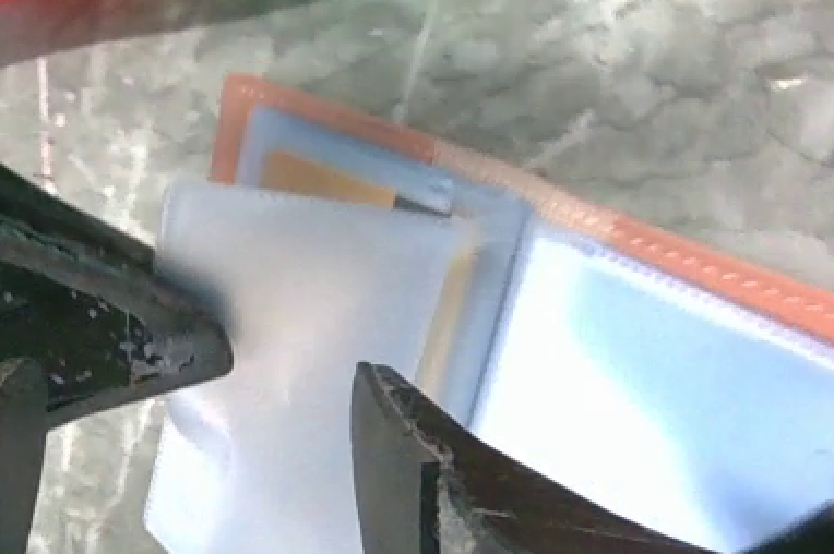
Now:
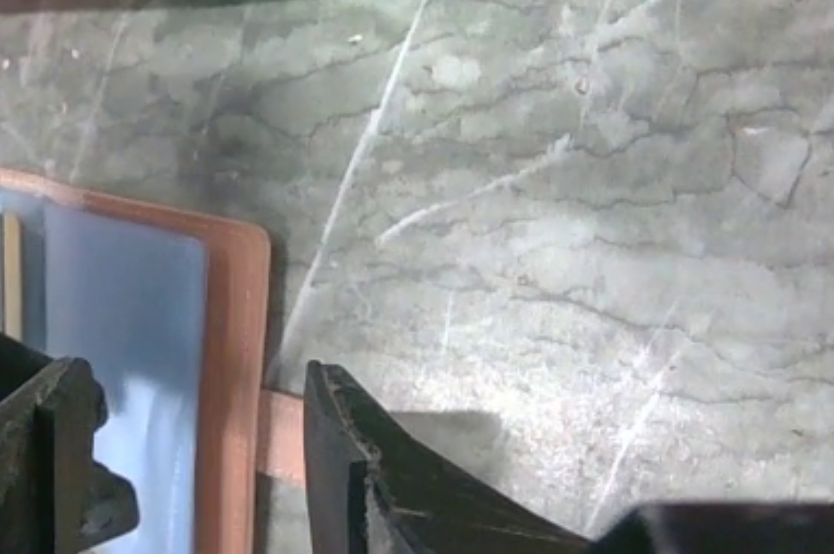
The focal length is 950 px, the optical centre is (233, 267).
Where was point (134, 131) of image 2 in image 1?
[181, 151]
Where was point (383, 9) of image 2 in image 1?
[401, 0]
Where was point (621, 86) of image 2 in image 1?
[641, 50]
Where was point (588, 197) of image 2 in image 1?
[615, 175]
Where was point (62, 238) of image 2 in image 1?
hidden
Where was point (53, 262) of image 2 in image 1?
hidden
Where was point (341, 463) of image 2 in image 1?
on the gripper
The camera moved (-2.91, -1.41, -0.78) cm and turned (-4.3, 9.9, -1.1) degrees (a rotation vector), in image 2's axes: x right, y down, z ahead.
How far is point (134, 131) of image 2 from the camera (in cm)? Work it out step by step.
Match in image 1: (181, 151)
Lens distortion: small
Corrected for the turn = (181, 151) rotated by (4.3, -9.9, 1.1) degrees = (14, 71)
Disparity in x = 14 - 134 = -120 px
Pixels from centre = 14 - 233 = -219 px
Depth = (focal length · move right - pixels from centre · move ahead) / disparity = (950 · (-2.91) - (-219) · (-0.78)) / (-120) = (-2764.5 - 170.82) / (-120) = -2935.32 / (-120) = 24.5 cm
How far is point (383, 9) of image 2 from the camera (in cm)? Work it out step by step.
Match in image 1: (401, 0)
Lens distortion: small
Corrected for the turn = (401, 0) rotated by (4.3, -9.9, 1.1) degrees = (243, -72)
Disparity in x = 243 - 383 = -140 px
Pixels from centre = 243 - 233 = 10 px
Depth = (focal length · move right - pixels from centre · move ahead) / disparity = (950 · (-2.91) - 10 · (-0.78)) / (-140) = (-2764.5 - (-7.8)) / (-140) = -2756.7 / (-140) = 19.7 cm
